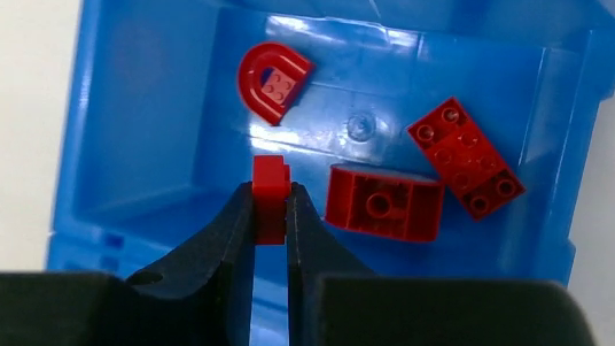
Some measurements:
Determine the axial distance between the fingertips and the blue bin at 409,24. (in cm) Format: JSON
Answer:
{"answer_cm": 13.4}
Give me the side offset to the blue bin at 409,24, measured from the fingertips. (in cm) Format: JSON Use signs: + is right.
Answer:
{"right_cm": 7.3}
